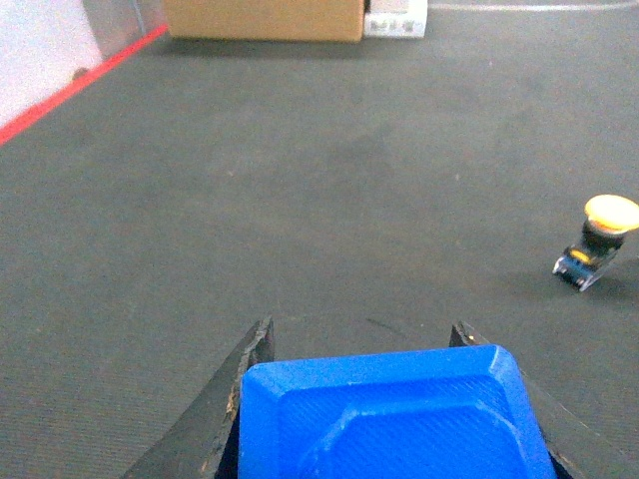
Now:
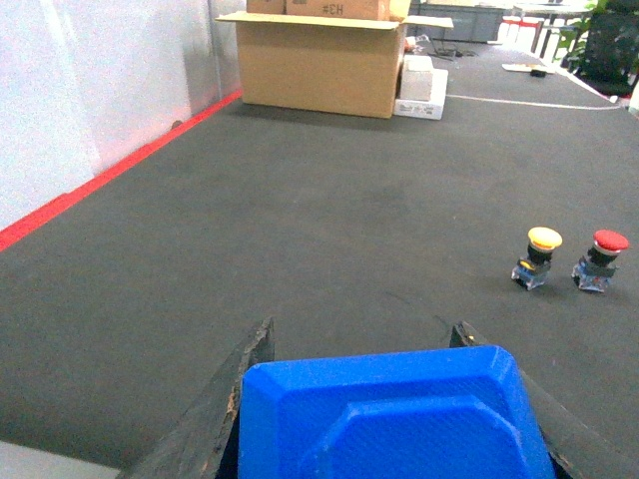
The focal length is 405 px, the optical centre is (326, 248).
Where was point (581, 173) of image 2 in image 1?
[614, 94]
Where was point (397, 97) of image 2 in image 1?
[367, 11]
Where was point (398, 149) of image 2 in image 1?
[373, 82]
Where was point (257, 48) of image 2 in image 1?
out of view
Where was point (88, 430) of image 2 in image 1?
out of view
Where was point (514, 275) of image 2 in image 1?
[558, 268]
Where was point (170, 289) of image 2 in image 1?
[26, 349]
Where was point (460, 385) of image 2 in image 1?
on the gripper
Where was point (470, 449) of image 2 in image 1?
on the gripper
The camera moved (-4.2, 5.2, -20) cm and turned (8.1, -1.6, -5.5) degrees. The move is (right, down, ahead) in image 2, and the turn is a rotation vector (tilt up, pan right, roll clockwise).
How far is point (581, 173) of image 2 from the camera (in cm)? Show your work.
Same point in image 1: (614, 94)
Lens distortion: small
Corrected for the turn = (614, 94) rotated by (-8.1, 1.6, 5.5) degrees = (631, 182)
Shift in x = 631 - 581 = 50 px
Pixels from centre = 631 - 326 = 305 px
Depth = (focal length × move right - pixels from centre × move ahead) / shift = (405 × (-4.2) - 305 × (-20)) / 50 = (-1701 - (-6100)) / 50 = 4399 / 50 = 88.0 cm
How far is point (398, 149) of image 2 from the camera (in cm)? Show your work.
Same point in image 1: (373, 82)
Lens distortion: small
Corrected for the turn = (373, 82) rotated by (-8.1, 1.6, 5.5) degrees = (395, 150)
Shift in x = 395 - 398 = -3 px, too small to triangulate
Depth by eye ≈ 96.2 cm
